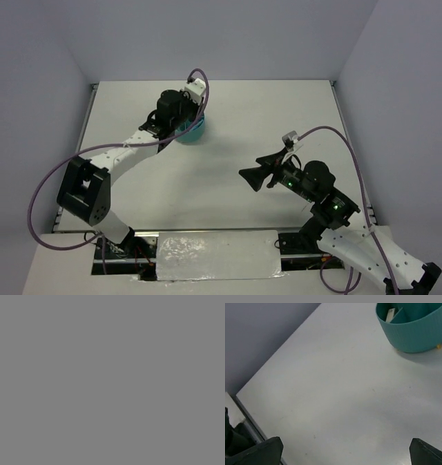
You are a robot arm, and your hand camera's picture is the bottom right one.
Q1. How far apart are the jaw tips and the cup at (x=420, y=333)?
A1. 32.7 centimeters

